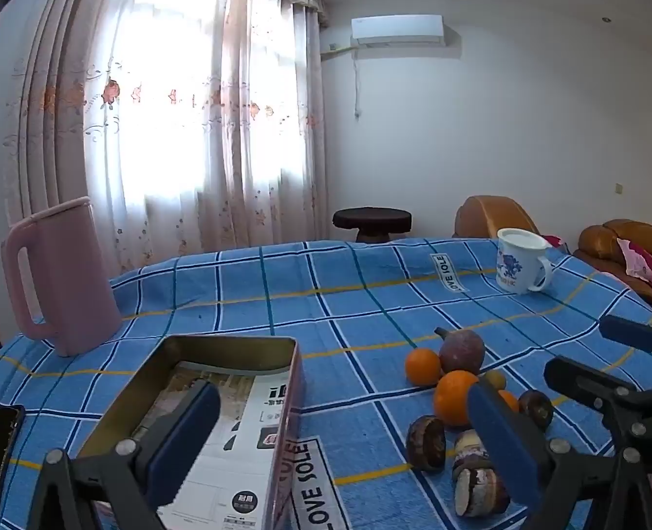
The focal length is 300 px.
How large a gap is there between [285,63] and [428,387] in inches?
90.85

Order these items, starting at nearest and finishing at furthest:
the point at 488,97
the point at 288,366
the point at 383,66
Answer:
the point at 288,366 → the point at 488,97 → the point at 383,66

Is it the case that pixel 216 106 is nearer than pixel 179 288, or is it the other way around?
pixel 179 288

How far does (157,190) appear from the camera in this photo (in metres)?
1.11

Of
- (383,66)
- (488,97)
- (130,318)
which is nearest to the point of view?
(130,318)

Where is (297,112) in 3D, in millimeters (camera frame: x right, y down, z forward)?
(-228, -1189, 2092)

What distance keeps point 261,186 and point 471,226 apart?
1.30m

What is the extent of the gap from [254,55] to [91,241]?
1.72 m

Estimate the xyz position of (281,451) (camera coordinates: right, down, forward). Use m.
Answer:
(-0.030, 0.116, 0.159)

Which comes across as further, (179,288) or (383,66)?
(383,66)

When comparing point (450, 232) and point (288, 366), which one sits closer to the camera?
point (288, 366)

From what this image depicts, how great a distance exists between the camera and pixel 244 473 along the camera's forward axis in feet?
0.57

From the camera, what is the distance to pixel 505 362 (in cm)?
27.4

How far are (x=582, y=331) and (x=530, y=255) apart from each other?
15.6 centimetres

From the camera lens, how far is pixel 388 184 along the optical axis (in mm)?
2538

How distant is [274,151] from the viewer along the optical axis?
6.340 feet

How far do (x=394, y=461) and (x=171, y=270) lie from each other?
0.45 metres

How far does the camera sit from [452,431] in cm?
20.2

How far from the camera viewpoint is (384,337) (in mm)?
344

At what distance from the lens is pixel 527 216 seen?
4.159 ft

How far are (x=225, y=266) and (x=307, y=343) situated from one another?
0.729ft

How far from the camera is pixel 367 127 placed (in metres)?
2.44

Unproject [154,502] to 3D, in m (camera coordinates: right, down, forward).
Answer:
(-0.047, 0.060, 0.050)
